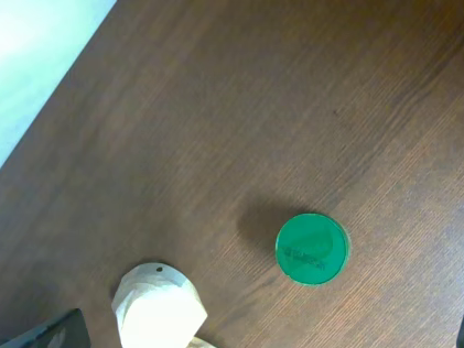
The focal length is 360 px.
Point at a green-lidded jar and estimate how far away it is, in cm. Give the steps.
Location: (313, 242)
Opposite edges: (276, 249), (349, 249)
Span in the image = 349 - 276 = 73 px
True span ~ 6.8 cm
Depth = focal length * true span / span in the image = 360 * 6.8 / 73 = 33.5 cm
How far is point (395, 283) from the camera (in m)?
0.386
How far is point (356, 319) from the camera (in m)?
0.393
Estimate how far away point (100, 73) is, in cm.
50.7
